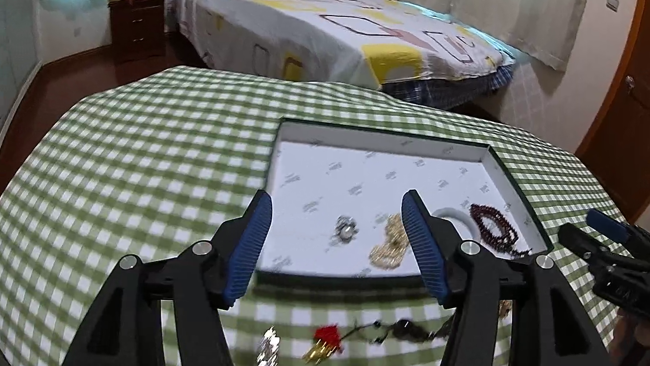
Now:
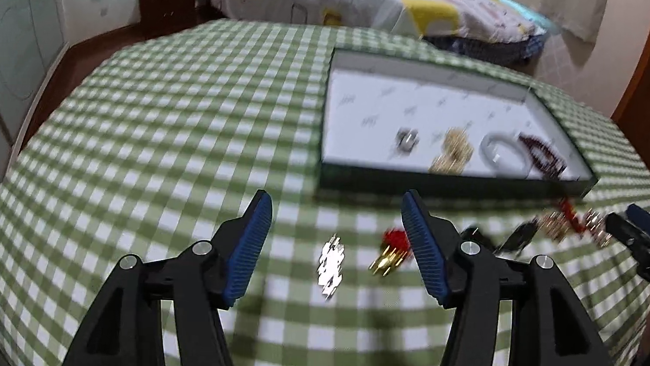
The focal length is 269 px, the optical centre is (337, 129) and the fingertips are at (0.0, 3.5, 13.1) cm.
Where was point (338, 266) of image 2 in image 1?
[274, 355]
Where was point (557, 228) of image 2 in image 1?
[500, 306]
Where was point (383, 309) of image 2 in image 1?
out of view
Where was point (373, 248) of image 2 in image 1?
[307, 340]
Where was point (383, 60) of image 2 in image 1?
[332, 129]
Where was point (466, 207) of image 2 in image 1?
[402, 296]
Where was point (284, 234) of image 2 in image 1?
[228, 326]
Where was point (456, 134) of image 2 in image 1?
[396, 224]
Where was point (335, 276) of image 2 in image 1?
[272, 363]
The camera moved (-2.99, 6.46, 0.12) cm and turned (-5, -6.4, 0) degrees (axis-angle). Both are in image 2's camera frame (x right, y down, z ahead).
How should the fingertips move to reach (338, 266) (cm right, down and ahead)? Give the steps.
Match in image 1: (274, 355)
Lens distortion: too large to triangulate
Depth by eye ≈ 15.7 cm
Right of the camera ≈ 0.0 cm
Down from the camera ≈ 8.9 cm
Offset = (right, down, depth) − fingertips = (0.0, 8.9, 15.7) − (0.0, 3.5, 13.1) = (0.0, 5.4, 2.6) cm
Would closing now pinch that exact spot? no
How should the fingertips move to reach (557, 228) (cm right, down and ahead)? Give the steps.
Match in image 1: (500, 306)
Lens distortion: too large to triangulate
Depth by eye ≈ 18.1 cm
Right of the camera ≈ 21.3 cm
Down from the camera ≈ 9.6 cm
Offset = (right, down, depth) − fingertips = (21.3, 9.6, 18.1) − (0.0, 3.5, 13.1) = (21.3, 6.1, 5.0) cm
Would closing now pinch that exact spot? no
